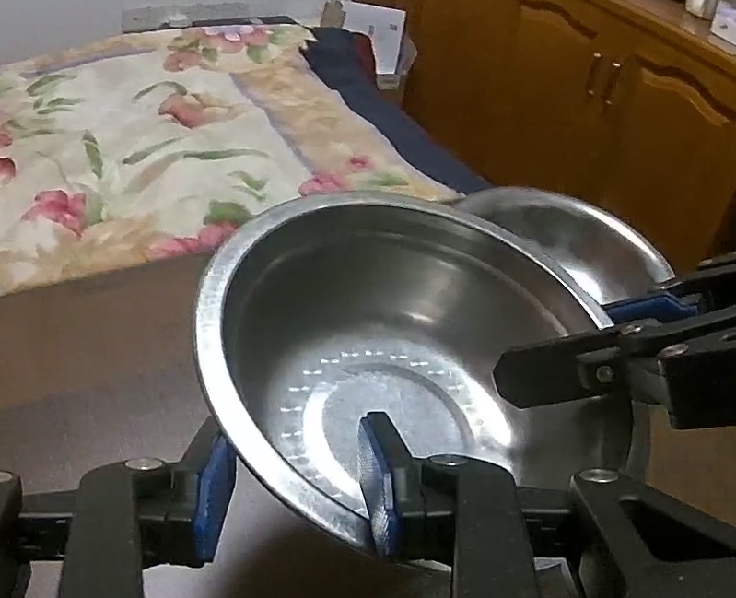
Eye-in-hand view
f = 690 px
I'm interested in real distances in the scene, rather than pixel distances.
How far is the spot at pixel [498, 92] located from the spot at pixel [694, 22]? ~0.539 m
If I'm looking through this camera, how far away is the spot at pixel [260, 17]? ~2.040 m
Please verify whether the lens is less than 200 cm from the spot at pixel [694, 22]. yes
